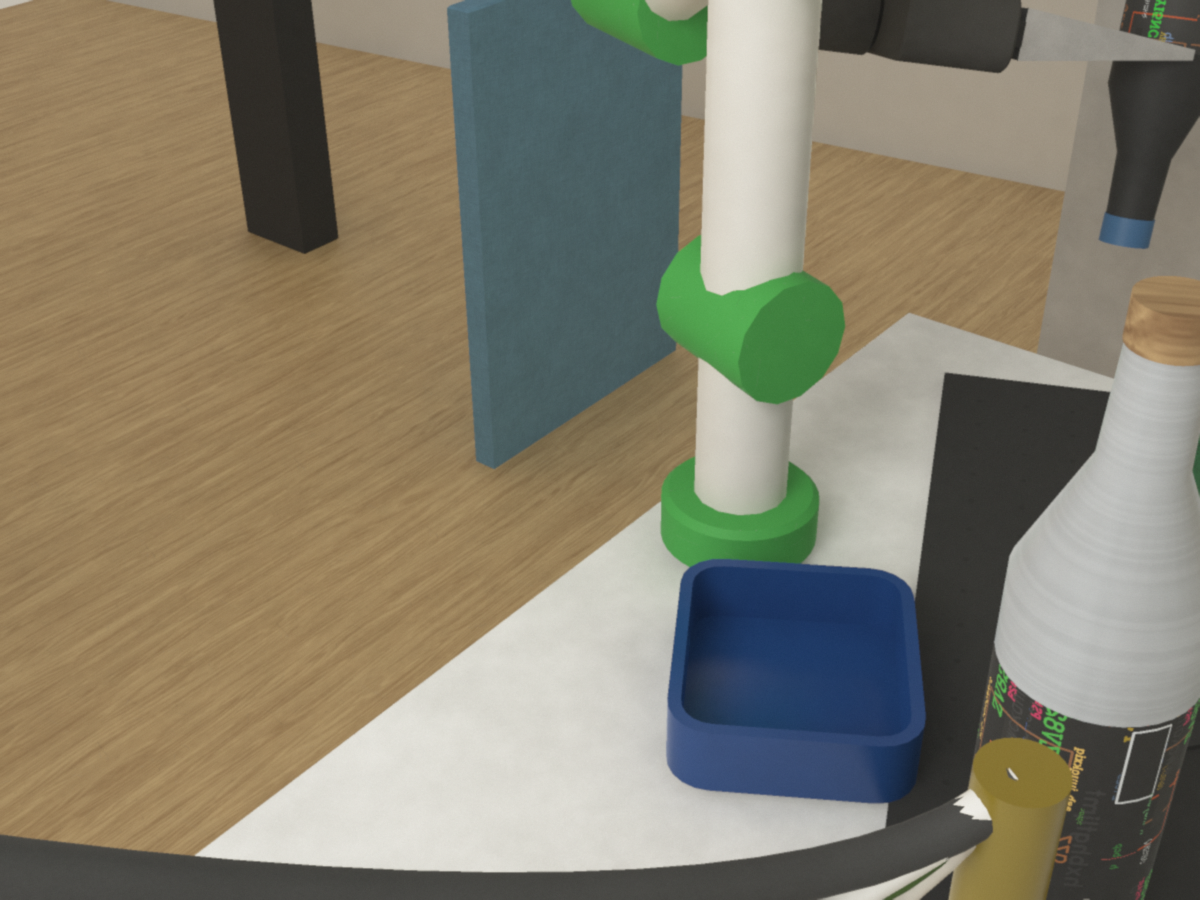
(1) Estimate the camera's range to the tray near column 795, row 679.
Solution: 76.6 cm
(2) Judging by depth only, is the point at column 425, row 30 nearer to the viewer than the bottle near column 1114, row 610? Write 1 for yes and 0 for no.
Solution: 0
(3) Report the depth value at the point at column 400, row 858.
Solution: 67.6 cm
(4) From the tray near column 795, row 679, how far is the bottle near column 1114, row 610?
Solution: 27.7 cm
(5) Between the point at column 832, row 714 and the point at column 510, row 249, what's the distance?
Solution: 175.8 cm
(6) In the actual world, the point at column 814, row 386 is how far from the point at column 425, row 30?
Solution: 359.6 cm
